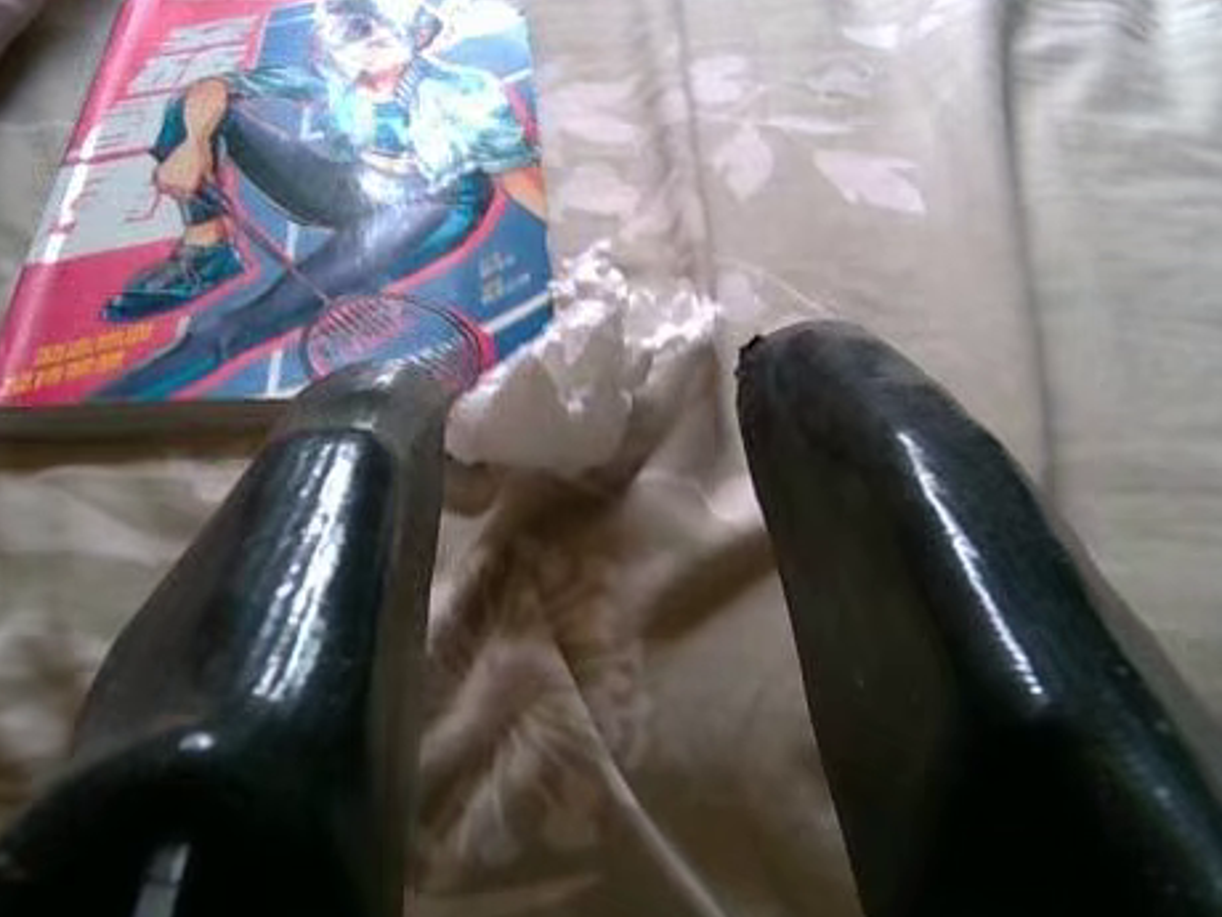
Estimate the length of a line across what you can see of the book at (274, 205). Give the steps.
Actual span ~ 15.1 cm
Edges: (44, 207), (544, 204)
Span in the image = sqrt((544 - 44)**2 + (207 - 204)**2) = 500 px
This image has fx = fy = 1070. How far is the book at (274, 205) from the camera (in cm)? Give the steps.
Depth = focal length * actual span / span in the image = 1070 * 15.1 / 500 = 32.3 cm
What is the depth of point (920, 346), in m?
0.319
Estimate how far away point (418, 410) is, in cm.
8.2
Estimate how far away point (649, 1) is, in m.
0.441
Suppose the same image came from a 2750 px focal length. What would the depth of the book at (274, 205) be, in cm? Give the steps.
Depth = focal length * actual span / span in the image = 2750 * 15.1 / 500 = 83.0 cm
